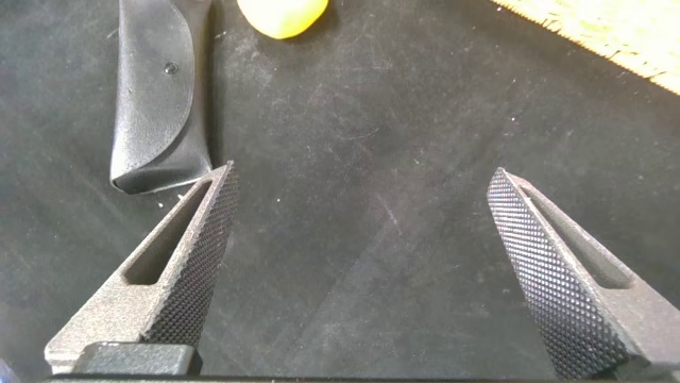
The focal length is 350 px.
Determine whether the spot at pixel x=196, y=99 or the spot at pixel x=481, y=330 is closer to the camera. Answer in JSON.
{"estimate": "spot at pixel x=481, y=330"}
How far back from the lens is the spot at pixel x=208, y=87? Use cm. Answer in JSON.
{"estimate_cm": 28.8}
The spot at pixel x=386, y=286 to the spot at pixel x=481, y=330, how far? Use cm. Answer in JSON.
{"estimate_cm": 6.8}
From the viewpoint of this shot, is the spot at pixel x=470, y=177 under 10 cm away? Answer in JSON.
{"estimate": false}
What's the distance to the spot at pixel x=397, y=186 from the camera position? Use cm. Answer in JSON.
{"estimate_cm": 25.3}
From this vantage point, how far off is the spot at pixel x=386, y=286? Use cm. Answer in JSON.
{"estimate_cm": 24.1}
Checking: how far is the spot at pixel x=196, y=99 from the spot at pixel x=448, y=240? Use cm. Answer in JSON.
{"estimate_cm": 21.6}
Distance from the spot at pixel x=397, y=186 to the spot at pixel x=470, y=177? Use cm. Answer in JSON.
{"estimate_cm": 5.2}
